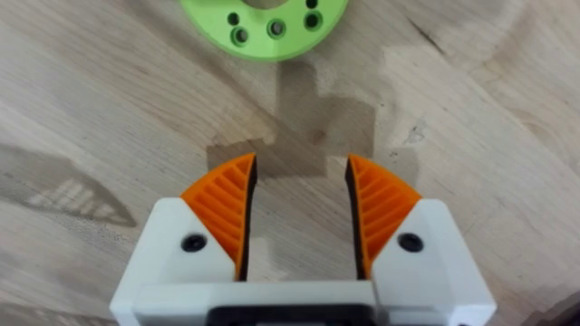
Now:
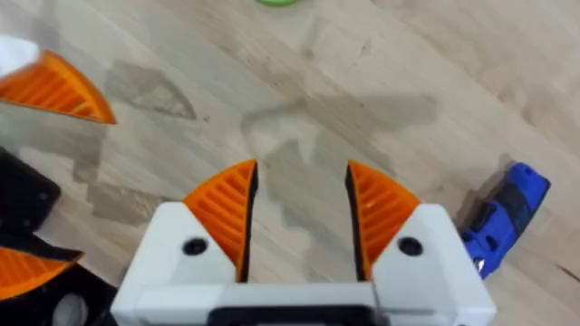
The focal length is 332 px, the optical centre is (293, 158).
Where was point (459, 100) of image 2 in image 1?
[552, 206]
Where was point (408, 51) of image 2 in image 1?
[490, 134]
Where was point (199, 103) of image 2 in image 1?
[138, 206]
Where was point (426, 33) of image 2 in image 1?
[527, 105]
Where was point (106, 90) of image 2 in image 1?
out of view
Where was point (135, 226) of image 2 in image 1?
out of view
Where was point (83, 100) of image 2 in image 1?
out of view
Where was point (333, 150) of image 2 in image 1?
[350, 268]
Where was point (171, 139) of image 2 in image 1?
[100, 252]
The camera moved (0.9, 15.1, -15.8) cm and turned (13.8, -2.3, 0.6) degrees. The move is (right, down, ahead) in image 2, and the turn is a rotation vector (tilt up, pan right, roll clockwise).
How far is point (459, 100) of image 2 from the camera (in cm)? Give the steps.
In image 1: (552, 206)
Lens distortion: small
With the camera's turn undone = (552, 206) rotated by (-13.8, 2.3, -0.6) degrees = (594, 292)
Disparity in y = 292 − 100 = 192 px
Pixels from centre = 292 − 158 = 134 px
Depth = (focal length × move down − pixels from centre × move ahead) / disparity = (332 × 15.1 − 134 × (-15.8)) / 192 = (5013.2 − (-2117.2)) / 192 = 7130.4 / 192 = 37.1 cm
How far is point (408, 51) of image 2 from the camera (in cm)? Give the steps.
In image 1: (490, 134)
Lens distortion: small
With the camera's turn undone = (490, 134) rotated by (-13.8, 2.3, -0.6) degrees = (511, 213)
Disparity in y = 213 − 51 = 162 px
Pixels from centre = 213 − 158 = 55 px
Depth = (focal length × move down − pixels from centre × move ahead) / disparity = (332 × 15.1 − 55 × (-15.8)) / 162 = (5013.2 − (-869)) / 162 = 5882.2 / 162 = 36.3 cm
